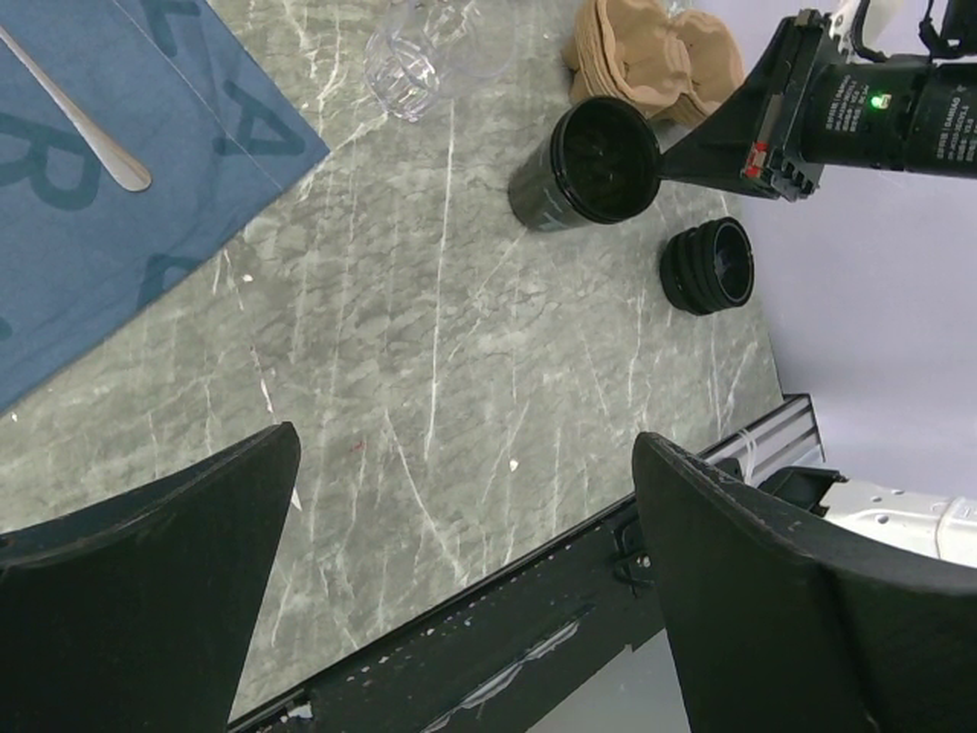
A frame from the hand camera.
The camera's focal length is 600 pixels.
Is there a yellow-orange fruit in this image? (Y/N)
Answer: N
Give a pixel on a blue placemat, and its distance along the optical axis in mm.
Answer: 138,229, 341 mm
